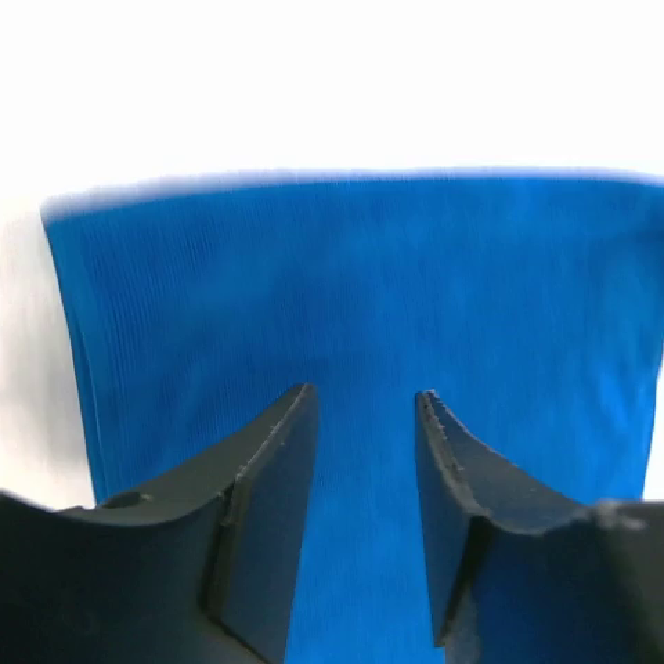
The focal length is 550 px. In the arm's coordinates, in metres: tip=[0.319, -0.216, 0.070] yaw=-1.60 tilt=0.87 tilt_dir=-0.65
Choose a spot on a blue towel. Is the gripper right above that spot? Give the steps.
Blue towel: pixel (512, 296)
Where the gripper would land: (285, 360)
Offset right in the image ≈ 0.110 m
Offset up in the image ≈ 0.015 m
Image right, in the arm's axes = (cos(yaw), sin(yaw)) = (cos(-1.60), sin(-1.60)) = (-0.029, -1.000)
Image up, in the arm's axes = (-sin(yaw), cos(yaw)) = (1.000, -0.029)
Move = offset right · image right + offset up · image up = 0.110 · (-0.029, -1.000) + 0.015 · (1.000, -0.029) = (0.012, -0.110) m
New position = tip + move = (0.319, -0.216) + (0.012, -0.110) = (0.331, -0.326) m
Distance to move = √(0.012² + (-0.110)²) = 0.111 m
Lined up (within 0.02 m)? 0.111 ≥ 0.02, so no
